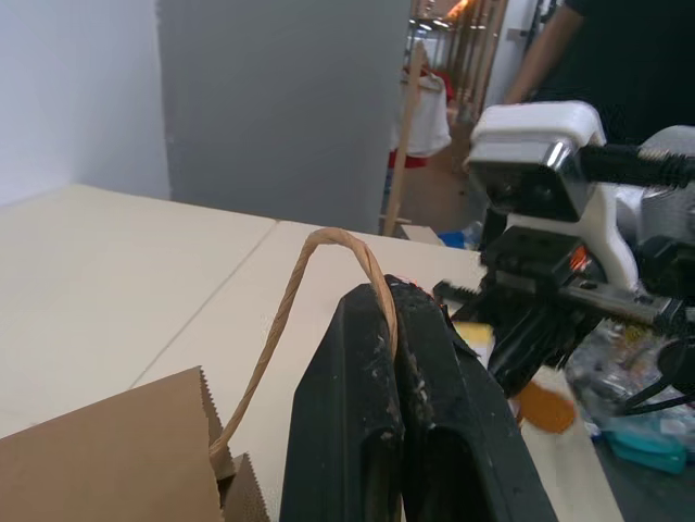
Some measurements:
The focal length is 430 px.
The extra depth of the point at (x=172, y=347) over the point at (x=488, y=262) is 22.3 cm.
Seen from the camera, the point at (x=497, y=286) lies at a depth of 19.1 cm.
The z-distance from the camera to the point at (x=368, y=253) is 8.6 cm.
The point at (x=485, y=134) appears at a camera distance of 16.8 cm.
Of the point at (x=544, y=343) and the point at (x=451, y=363), the more remote from the camera is the point at (x=544, y=343).
